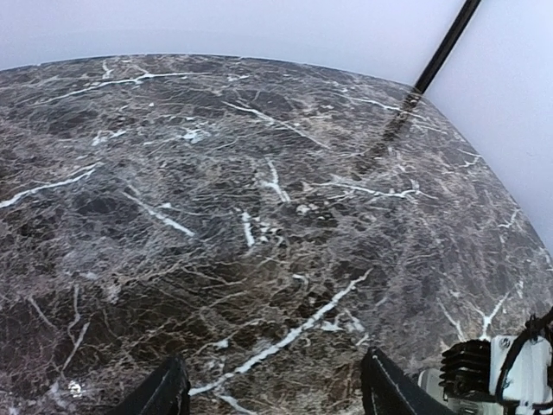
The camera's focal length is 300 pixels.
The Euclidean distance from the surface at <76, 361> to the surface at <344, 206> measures 32 centimetres.
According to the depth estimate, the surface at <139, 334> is 20 centimetres from the camera.
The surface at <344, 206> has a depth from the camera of 35 centimetres.
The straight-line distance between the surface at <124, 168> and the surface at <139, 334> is 17 centimetres.
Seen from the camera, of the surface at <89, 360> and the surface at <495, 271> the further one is the surface at <495, 271>.
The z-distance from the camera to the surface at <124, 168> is 29 centimetres.
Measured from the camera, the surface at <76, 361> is 17 centimetres away.
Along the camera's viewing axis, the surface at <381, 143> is 47 centimetres out.
